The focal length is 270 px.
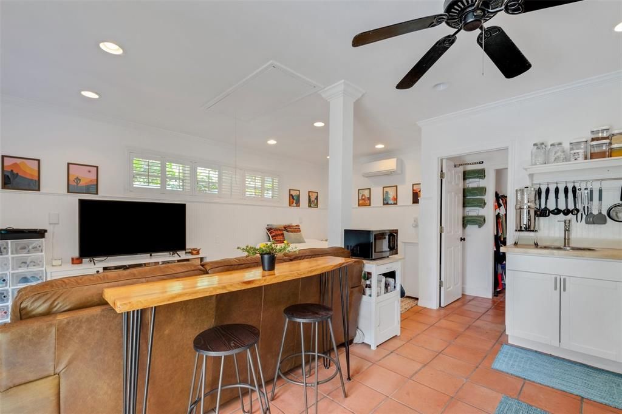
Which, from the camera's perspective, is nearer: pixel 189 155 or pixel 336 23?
pixel 336 23

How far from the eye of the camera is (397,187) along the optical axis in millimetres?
5434

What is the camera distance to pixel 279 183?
5.82 m

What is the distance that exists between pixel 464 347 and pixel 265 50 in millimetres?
3188

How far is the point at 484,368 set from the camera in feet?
7.38

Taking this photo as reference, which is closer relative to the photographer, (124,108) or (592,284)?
(592,284)

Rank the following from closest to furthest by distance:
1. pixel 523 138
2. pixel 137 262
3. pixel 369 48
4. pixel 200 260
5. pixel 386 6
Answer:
1. pixel 386 6
2. pixel 369 48
3. pixel 523 138
4. pixel 137 262
5. pixel 200 260

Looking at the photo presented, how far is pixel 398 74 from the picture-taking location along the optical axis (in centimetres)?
252

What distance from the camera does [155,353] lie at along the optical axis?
4.66ft

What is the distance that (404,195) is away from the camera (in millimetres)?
5312

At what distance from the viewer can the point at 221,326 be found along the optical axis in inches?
61.0

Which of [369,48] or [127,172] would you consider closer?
[369,48]

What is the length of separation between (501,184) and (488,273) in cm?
157

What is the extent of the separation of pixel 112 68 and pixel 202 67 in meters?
0.82

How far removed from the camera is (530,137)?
2973mm

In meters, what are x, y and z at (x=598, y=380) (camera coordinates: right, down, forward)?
(2.19, 1.33, 2.09)

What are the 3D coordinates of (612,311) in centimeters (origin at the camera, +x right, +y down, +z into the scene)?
(238, 83, 217)

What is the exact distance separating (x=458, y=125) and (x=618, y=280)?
7.06 ft

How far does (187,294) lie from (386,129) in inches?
146

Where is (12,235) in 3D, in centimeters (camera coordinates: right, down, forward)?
(-310, 29, 285)

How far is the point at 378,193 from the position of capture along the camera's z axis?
18.9 ft

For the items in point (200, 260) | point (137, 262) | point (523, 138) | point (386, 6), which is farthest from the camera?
point (200, 260)

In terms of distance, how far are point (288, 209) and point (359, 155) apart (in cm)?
192
